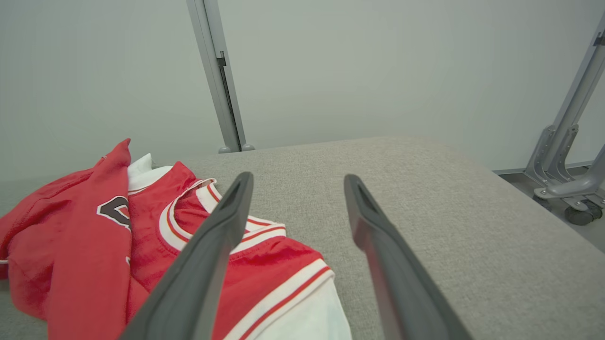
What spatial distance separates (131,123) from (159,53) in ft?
0.71

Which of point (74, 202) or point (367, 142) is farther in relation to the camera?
point (367, 142)

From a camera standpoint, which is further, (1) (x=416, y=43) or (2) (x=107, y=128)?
(2) (x=107, y=128)

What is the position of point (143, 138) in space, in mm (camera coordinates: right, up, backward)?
(-450, 84, -657)

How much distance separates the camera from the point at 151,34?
20.80 inches

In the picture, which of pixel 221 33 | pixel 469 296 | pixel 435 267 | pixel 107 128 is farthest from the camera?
pixel 107 128

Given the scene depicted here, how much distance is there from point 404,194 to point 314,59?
45.0cm

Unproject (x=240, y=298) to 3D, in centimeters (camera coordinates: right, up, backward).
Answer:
(-4.3, -9.3, -16.3)

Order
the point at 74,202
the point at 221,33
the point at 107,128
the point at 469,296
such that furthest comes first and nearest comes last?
the point at 107,128 → the point at 221,33 → the point at 74,202 → the point at 469,296

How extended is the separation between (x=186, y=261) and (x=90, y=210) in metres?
0.24

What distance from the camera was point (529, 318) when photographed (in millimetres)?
151

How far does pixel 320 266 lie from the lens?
6.69 inches

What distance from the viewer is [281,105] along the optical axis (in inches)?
25.28

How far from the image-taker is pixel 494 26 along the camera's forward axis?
0.56m

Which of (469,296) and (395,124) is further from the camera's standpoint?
(395,124)

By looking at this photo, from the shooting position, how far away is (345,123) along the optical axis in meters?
0.68

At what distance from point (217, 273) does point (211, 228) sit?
14 mm

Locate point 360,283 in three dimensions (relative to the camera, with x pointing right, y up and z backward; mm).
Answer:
(47, -91, -180)

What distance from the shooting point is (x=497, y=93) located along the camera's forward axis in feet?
2.16

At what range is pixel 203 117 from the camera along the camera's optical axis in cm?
64.1

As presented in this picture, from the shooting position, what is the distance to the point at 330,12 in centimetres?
53.5

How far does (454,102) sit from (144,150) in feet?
3.02

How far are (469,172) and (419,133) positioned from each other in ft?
1.45
